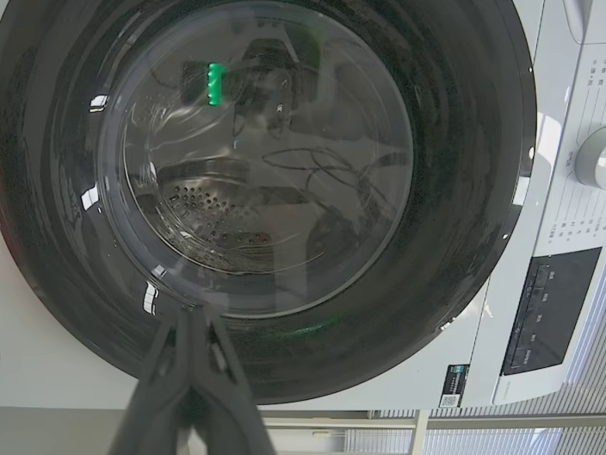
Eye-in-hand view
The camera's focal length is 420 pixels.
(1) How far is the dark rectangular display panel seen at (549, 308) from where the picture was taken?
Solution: About 18.0 in.
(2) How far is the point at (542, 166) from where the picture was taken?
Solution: About 15.4 in.
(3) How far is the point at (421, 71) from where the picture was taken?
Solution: About 13.9 in.
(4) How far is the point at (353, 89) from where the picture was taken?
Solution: About 14.8 in.
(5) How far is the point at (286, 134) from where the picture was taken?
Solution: About 15.4 in.
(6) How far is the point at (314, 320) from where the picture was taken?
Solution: About 16.8 in.
